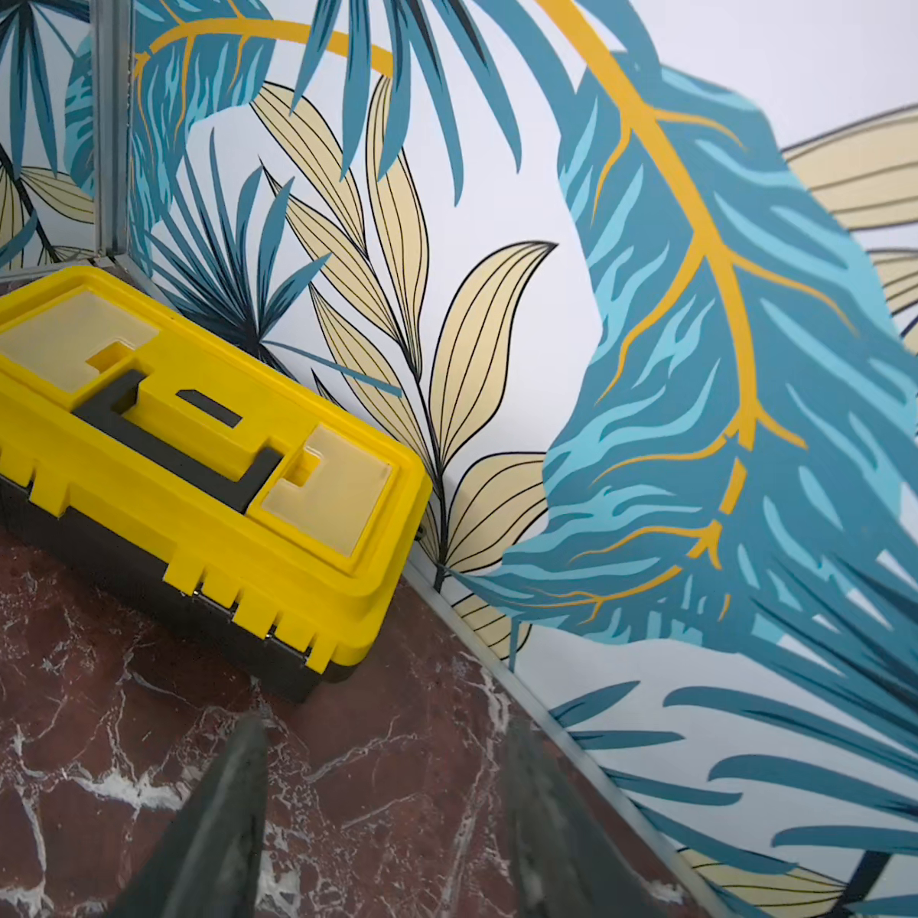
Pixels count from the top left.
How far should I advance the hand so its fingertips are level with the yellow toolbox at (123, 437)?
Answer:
About 0.243 m.
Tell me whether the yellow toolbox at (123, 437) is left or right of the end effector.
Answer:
Left.
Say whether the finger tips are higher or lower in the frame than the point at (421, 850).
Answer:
Higher.
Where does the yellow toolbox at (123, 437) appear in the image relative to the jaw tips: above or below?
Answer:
Above.
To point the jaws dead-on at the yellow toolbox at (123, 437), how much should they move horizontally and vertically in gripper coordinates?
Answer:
Left by 0.174 m / down by 0.056 m.
